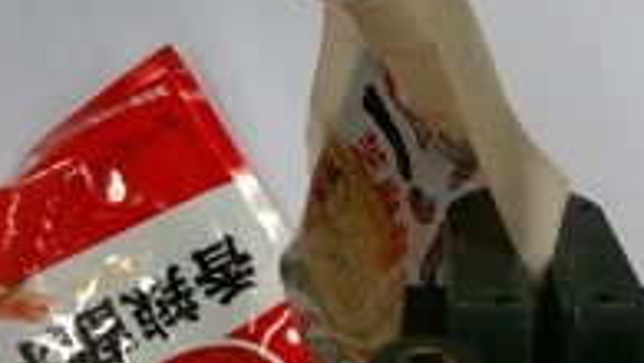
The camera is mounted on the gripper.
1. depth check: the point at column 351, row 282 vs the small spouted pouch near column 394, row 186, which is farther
The point at column 351, row 282.
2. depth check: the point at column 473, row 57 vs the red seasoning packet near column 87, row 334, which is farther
The red seasoning packet near column 87, row 334.
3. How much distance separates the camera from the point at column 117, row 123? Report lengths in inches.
12.6 in.
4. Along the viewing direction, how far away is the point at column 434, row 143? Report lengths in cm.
10.5 cm.
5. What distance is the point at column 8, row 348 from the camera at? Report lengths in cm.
29.0 cm.
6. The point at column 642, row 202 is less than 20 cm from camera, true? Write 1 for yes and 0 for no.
0
